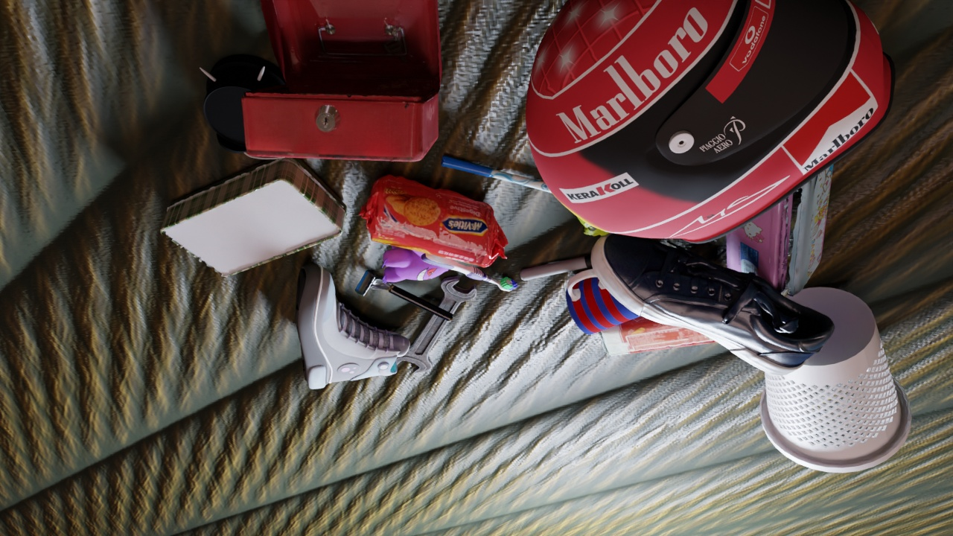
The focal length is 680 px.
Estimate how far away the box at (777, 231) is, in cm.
79.3
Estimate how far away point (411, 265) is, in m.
0.84
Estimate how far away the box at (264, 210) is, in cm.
82.8
